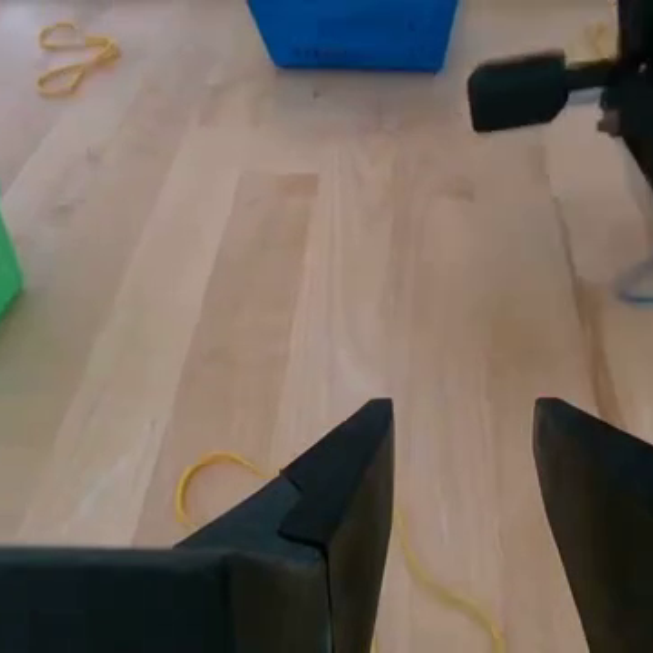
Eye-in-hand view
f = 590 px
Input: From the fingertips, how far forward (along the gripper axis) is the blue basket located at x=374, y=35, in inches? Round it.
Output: 14 inches.
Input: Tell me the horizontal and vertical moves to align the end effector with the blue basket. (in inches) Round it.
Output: Left 1 inch; up 4 inches.
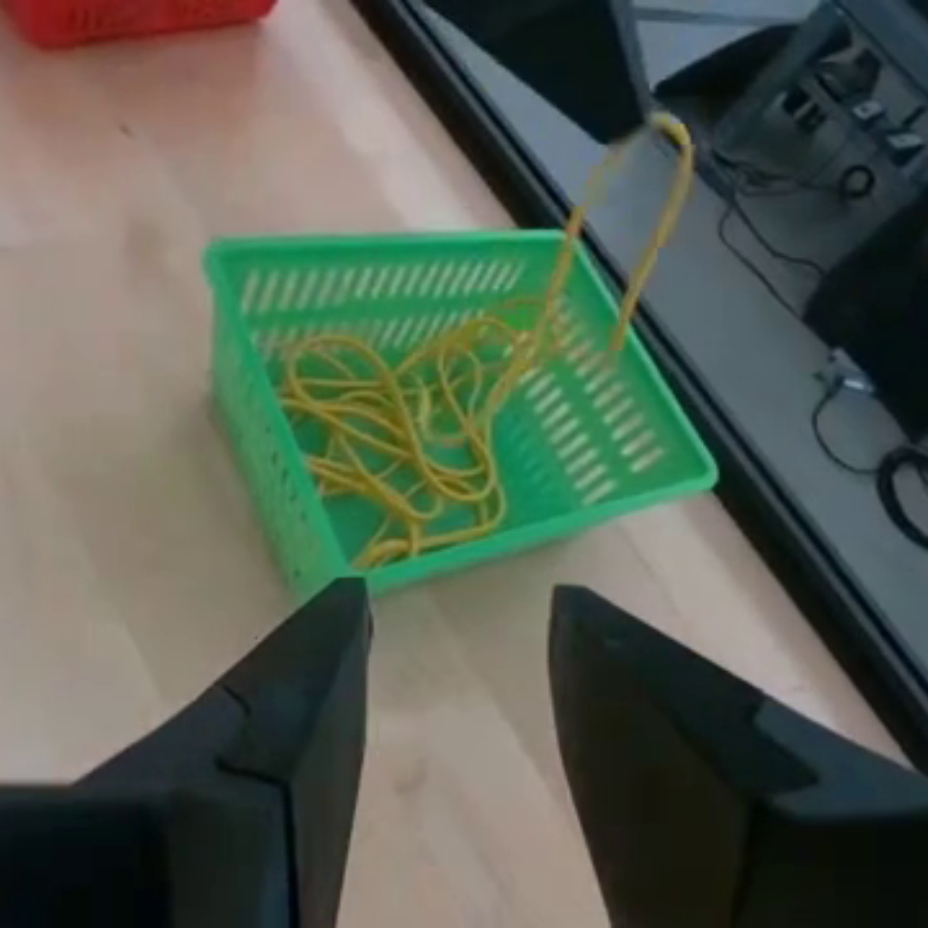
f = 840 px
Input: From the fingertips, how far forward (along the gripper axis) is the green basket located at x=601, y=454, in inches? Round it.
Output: 8 inches.
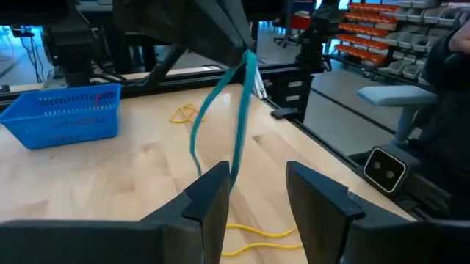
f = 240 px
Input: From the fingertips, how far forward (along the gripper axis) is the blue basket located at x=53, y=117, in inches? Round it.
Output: 9 inches.
